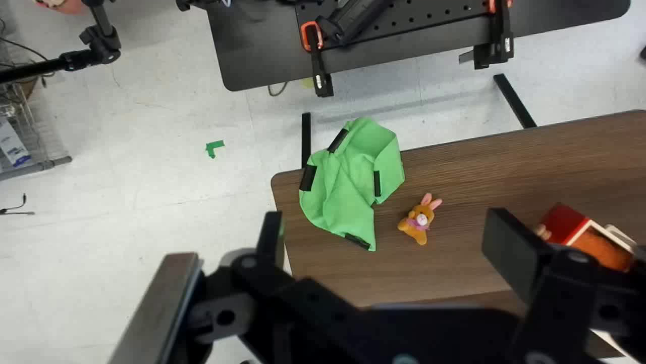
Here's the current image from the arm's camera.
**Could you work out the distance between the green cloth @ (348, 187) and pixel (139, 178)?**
The distance is about 119.8 centimeters.

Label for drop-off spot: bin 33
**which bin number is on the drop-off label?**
bin 33

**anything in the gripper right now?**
No, nothing

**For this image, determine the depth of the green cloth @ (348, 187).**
The green cloth @ (348, 187) sits about 66.1 centimeters away.

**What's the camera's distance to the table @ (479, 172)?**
Roughly 64.3 centimeters.

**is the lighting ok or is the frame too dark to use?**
The scene is bright enough to make out clearly.

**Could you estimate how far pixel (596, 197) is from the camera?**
I'd estimate 63.0 centimeters.

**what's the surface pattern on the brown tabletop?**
It has a wood grain pattern.

